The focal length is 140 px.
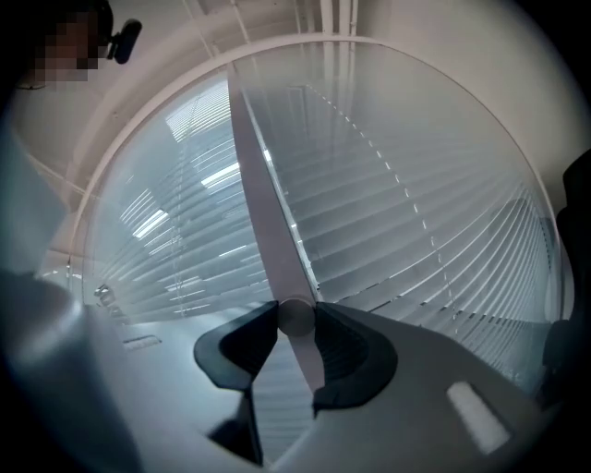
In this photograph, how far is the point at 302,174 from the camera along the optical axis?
0.172m

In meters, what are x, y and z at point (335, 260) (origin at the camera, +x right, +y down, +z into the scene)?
(0.040, 0.028, 0.140)

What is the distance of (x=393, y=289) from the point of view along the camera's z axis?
0.401ft

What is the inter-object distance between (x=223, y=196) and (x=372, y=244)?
0.675 ft

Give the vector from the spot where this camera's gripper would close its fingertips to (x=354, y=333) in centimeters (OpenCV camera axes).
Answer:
(3.5, -0.5, -4.9)

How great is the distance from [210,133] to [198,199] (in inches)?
6.74

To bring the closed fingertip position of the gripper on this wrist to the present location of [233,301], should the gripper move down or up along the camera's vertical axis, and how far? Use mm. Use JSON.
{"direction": "down", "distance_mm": 28}

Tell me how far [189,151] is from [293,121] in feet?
0.765

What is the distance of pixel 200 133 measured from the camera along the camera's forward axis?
24.6 centimetres

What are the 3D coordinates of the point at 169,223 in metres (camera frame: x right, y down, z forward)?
(-0.227, -0.020, 0.196)

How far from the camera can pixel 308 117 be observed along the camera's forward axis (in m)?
0.204

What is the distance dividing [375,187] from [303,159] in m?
0.103

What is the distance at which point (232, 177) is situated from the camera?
7.63 inches

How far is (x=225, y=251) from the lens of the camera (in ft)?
0.546

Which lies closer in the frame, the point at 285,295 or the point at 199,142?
the point at 285,295

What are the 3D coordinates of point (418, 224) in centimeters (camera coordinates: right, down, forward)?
(14.7, -1.1, 13.8)

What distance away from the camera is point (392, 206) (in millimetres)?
149

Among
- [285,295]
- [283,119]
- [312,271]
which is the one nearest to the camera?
[285,295]

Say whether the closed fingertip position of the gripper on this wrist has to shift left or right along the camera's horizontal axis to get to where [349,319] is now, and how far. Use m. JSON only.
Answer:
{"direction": "right", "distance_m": 0.035}

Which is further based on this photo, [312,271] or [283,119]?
[283,119]

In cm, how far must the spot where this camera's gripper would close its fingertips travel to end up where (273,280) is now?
2.0

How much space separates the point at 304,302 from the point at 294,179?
0.141m

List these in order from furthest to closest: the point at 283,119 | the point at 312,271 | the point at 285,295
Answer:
the point at 283,119 > the point at 312,271 > the point at 285,295

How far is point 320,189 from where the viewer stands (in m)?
0.165

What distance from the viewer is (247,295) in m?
0.149

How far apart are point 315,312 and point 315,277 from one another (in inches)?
1.75

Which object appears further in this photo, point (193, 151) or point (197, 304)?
point (193, 151)
